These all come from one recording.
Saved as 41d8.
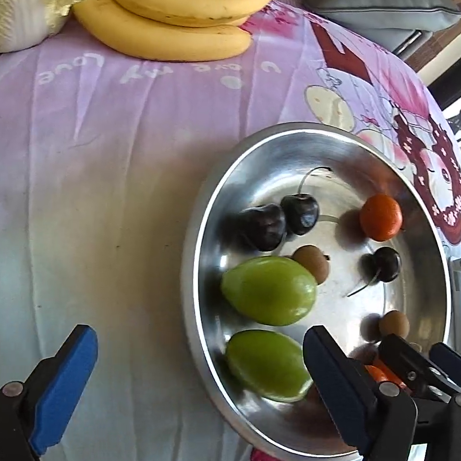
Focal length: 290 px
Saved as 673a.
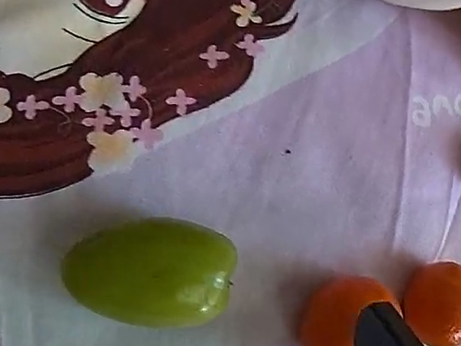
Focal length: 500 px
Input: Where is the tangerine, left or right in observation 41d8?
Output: Right
